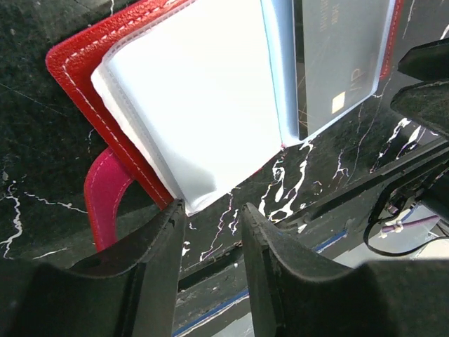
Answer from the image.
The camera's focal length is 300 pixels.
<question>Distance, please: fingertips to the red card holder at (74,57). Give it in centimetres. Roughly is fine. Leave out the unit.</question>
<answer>9</answer>
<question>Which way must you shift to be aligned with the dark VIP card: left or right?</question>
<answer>right</answer>
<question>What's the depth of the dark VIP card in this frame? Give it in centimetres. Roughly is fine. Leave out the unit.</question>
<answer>13</answer>
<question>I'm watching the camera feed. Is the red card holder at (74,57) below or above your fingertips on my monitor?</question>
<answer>above</answer>
